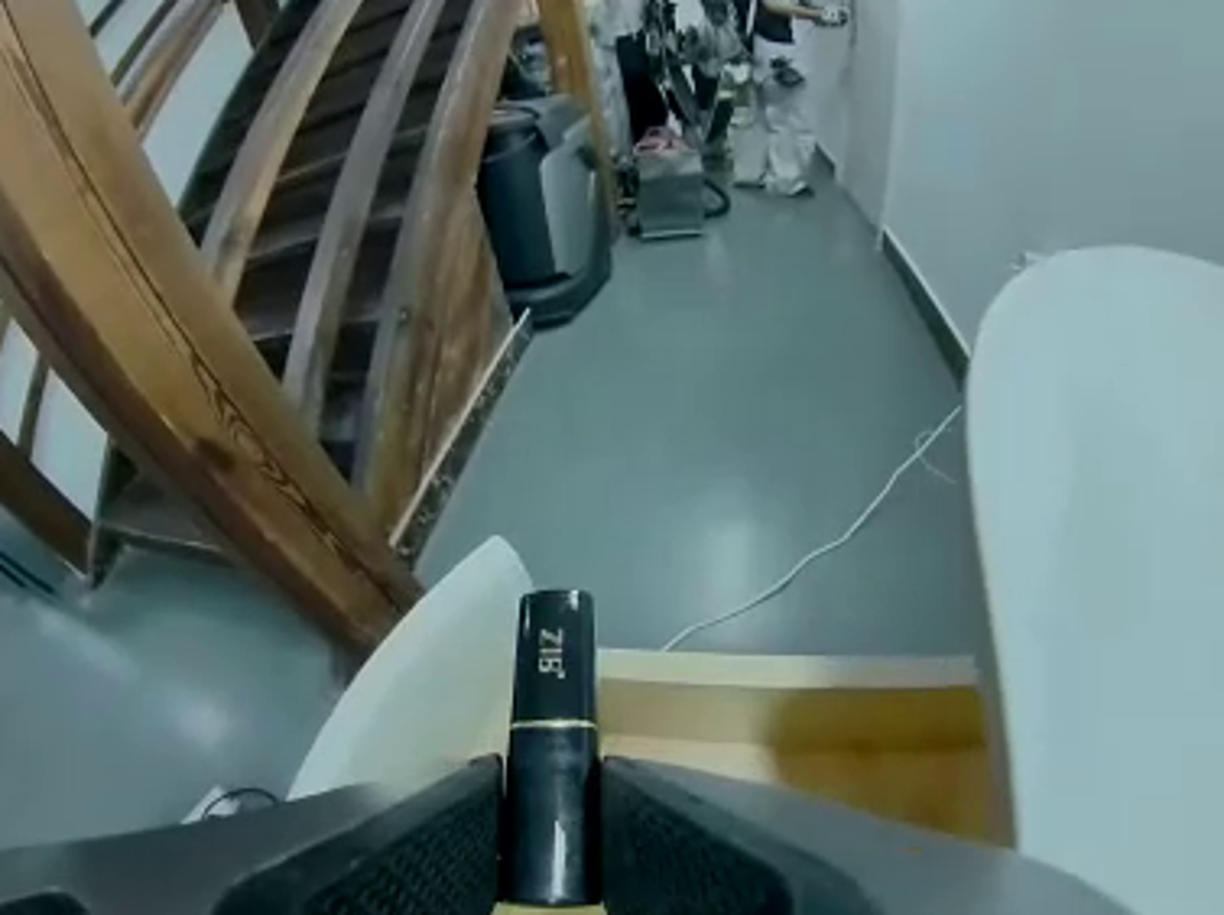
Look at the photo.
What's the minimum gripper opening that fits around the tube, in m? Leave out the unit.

0.021

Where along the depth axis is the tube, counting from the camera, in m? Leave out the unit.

0.109

